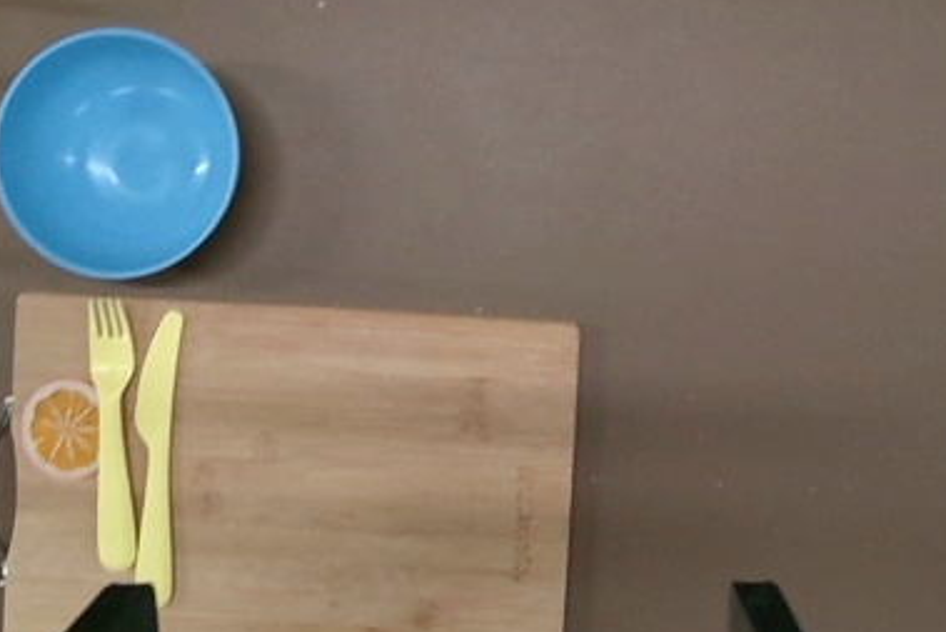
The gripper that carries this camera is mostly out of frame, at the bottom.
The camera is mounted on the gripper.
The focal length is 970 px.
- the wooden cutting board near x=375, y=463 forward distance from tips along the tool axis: 39.0 cm.
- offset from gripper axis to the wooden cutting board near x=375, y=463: Left: 6.7 cm; down: 10.4 cm.
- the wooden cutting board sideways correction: Left: 6.7 cm.
